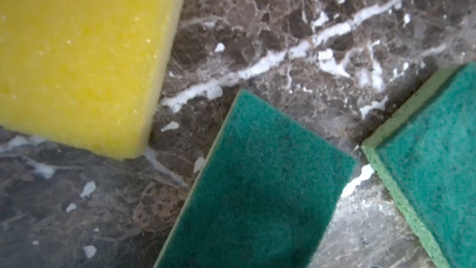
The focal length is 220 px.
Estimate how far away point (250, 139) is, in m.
0.099
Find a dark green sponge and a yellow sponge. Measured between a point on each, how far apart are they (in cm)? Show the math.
Dark green sponge: pixel (250, 221), depth ≈ 10.3 cm
Yellow sponge: pixel (57, 55), depth ≈ 8.0 cm
Gap across the image ≈ 9.6 cm
Depth gap = 10.3 - 8.0 = 2.3 cm
Straight-line distance = √(gap across the image² + depth gap²) = √(9.6² + 2.3²) = 9.9 cm
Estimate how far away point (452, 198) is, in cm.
12.4
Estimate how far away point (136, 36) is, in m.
0.085
